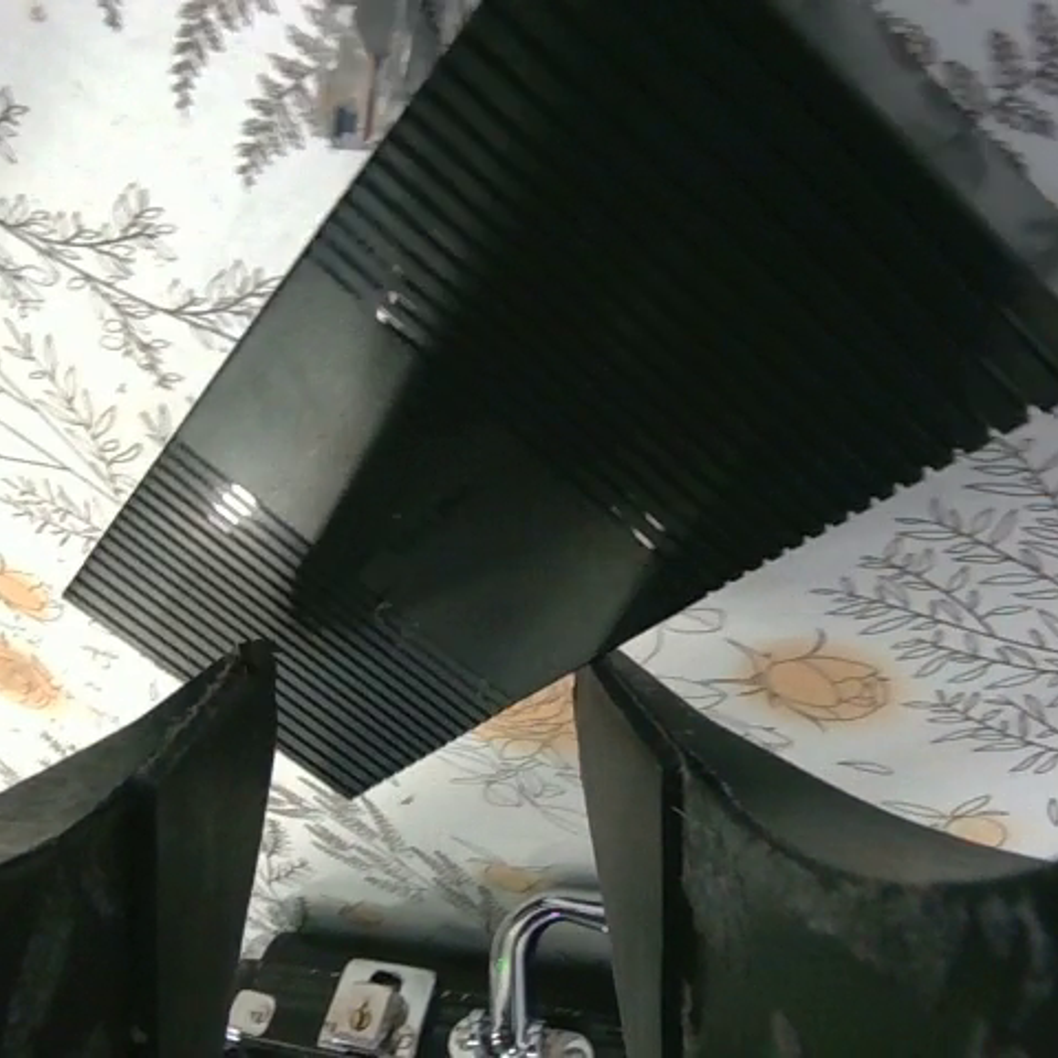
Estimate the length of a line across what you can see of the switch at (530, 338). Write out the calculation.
Physical size ≈ 6.6 cm
Endpoints: (405, 113), (680, 609)
Apparent size = √((680 − 405)² + (609 − 113)²) = 567 px
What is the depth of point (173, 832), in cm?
9.3
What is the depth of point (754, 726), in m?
0.172
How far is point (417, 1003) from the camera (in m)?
0.249
